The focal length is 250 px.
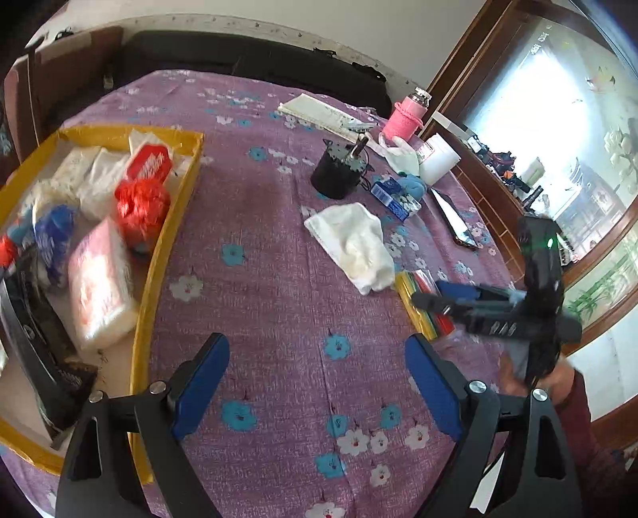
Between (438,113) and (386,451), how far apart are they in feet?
5.325

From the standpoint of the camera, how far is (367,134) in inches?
20.02

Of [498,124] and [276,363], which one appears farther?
[498,124]

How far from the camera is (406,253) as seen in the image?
308 mm

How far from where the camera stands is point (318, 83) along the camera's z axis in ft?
3.919

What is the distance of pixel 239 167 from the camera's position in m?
0.274

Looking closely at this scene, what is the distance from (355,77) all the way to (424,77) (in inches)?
26.36

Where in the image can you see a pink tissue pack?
[100, 283]

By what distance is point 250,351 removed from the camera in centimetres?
16.1

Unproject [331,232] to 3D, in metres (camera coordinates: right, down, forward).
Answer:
(0.014, -0.035, 0.242)

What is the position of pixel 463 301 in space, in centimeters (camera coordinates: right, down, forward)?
(12.4, 2.9, 18.2)

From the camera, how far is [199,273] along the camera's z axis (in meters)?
0.179

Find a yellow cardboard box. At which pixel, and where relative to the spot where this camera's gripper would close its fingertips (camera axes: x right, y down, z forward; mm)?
(160,255), offset (-101, -43, 4)

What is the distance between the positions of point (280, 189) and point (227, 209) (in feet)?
0.253

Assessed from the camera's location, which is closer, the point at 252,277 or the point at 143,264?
the point at 143,264

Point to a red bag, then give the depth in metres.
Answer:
[142,207], 0.137 metres

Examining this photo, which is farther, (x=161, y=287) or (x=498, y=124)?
(x=498, y=124)

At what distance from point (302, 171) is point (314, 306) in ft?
0.664

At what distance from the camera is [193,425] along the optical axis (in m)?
0.063

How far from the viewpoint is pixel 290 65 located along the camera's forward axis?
3.565 ft
